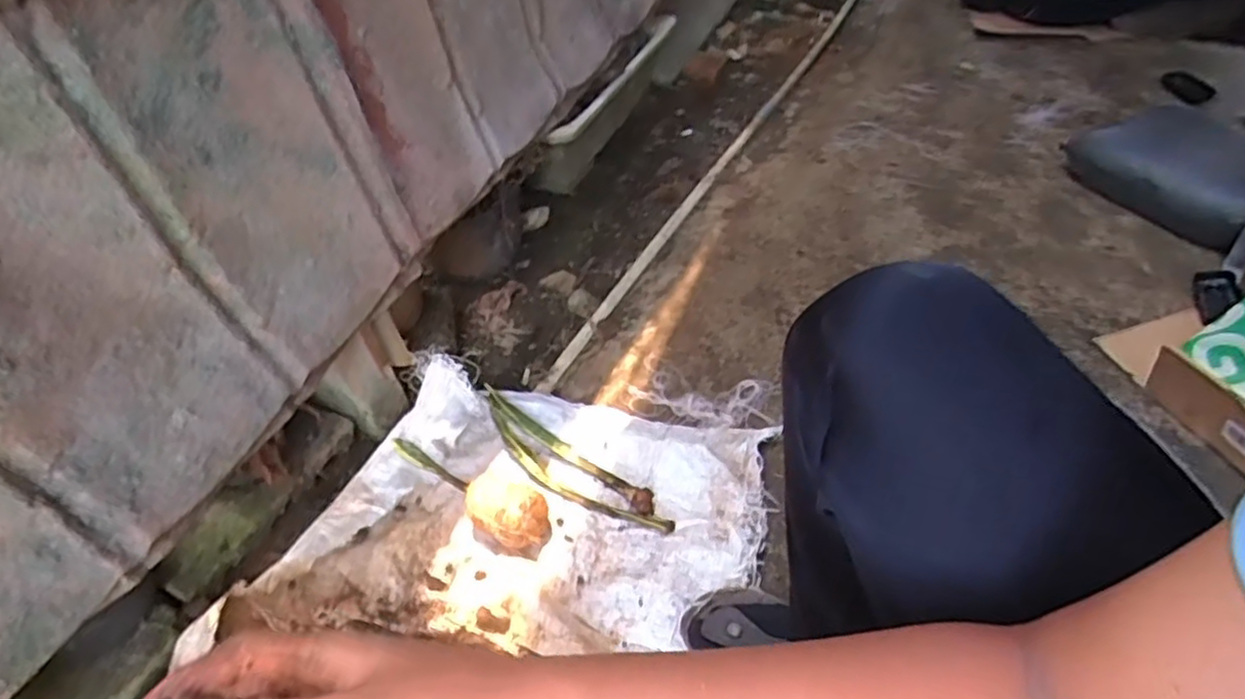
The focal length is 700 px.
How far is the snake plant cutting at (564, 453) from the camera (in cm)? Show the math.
Opposite edges: (490, 411), (674, 531)
True span ≈ 29.0 cm
Apparent span = sqrt((674 - 490)^2 + (531 - 411)^2) = 220 px
Distance from the camera = focal length * true span / apparent span = 700 * 29.0 / 220 = 92.3 cm
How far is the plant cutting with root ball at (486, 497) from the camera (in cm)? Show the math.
Opposite edges: (396, 437), (533, 557)
True span ≈ 23.4 cm
Apparent span = sqrt((533 - 396)^2 + (557 - 437)^2) = 182 px
Distance from the camera = focal length * true span / apparent span = 700 * 23.4 / 182 = 90.0 cm
